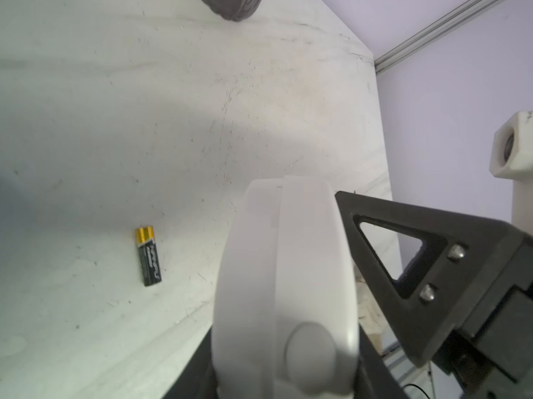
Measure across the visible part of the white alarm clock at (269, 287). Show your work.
Real span ≈ 3.8 cm
Endpoints: (216, 287), (355, 287)
Span in pixels = 355 − 216 = 139 px
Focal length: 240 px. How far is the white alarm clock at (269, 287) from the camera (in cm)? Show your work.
Distance from the camera = focal length × real span / span in pixels = 240 × 3.8 / 139 = 6.6 cm
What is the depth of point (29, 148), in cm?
17.9
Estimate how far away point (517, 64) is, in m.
0.52
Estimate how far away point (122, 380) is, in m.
0.19
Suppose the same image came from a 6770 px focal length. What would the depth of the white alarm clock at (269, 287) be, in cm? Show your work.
Distance from the camera = focal length × real span / span in pixels = 6770 × 3.8 / 139 = 185.1 cm
